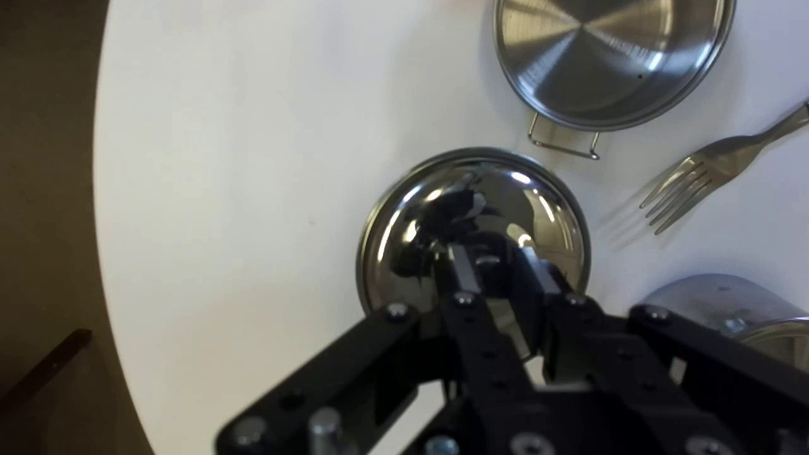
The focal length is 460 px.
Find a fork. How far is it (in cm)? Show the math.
Pixel: (721, 161)
Opposite edges: (713, 142), (738, 175)
Apparent size = √((738 - 713)² + (175 - 142)²) = 41 px
Real size ≈ 2.2 cm
Depth = focal length · real size / apparent size = 460 · 2.2 / 41 = 24.7 cm
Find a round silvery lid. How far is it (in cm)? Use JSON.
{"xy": [493, 179], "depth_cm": 18.6}
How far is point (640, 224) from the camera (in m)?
0.258
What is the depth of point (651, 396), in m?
0.086
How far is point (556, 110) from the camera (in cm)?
22.3
